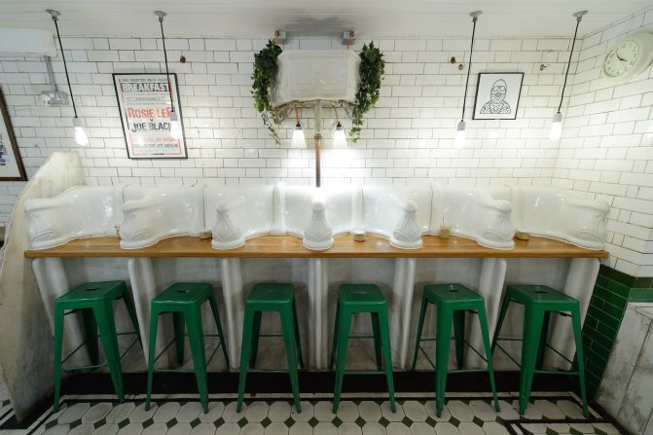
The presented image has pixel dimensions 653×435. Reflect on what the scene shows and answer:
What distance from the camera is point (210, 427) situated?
6.47ft

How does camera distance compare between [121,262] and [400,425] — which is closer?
[400,425]

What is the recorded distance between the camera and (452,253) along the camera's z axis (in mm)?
2066

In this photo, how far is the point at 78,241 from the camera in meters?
2.28

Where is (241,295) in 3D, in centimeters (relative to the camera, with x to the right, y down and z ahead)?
(-75, 69, 229)

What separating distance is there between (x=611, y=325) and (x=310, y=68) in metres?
3.15

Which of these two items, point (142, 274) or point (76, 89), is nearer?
point (142, 274)

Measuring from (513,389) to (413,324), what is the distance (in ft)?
3.17

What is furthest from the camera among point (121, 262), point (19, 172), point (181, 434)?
point (19, 172)

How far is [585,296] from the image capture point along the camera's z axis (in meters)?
2.18

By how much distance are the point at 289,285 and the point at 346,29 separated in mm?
2401

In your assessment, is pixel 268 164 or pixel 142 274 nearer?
pixel 142 274

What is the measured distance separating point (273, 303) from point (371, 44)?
2233 millimetres

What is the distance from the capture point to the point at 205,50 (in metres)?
2.57

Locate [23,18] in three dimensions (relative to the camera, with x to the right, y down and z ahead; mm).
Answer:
(-2605, -1709, 2227)

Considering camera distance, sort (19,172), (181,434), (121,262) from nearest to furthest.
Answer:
(181,434), (121,262), (19,172)

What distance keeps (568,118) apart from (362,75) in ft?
7.22

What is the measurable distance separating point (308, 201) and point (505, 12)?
2.28 metres

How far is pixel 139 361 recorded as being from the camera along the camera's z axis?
254 centimetres

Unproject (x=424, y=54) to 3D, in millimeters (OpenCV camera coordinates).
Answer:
(982, -1633, 2584)

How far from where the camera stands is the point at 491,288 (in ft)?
7.20

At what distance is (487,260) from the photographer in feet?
7.23

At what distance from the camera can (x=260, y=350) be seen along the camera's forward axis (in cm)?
258
